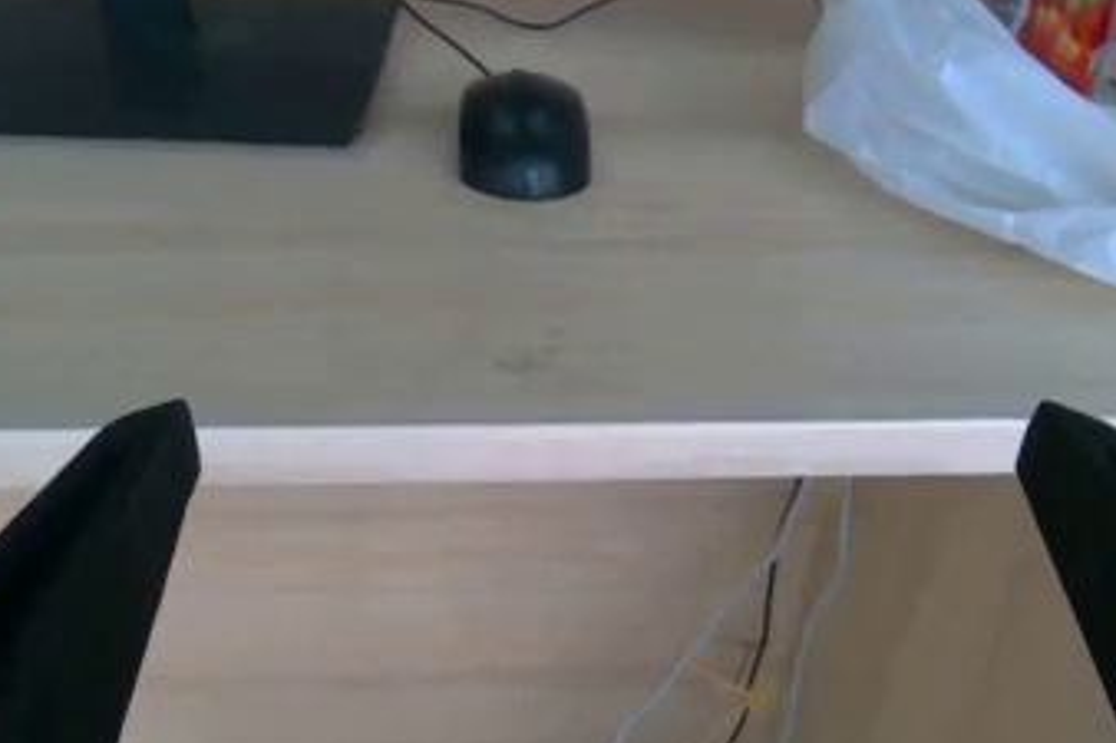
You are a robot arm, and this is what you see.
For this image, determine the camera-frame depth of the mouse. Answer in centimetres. 39.4
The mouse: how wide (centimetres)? 4.8
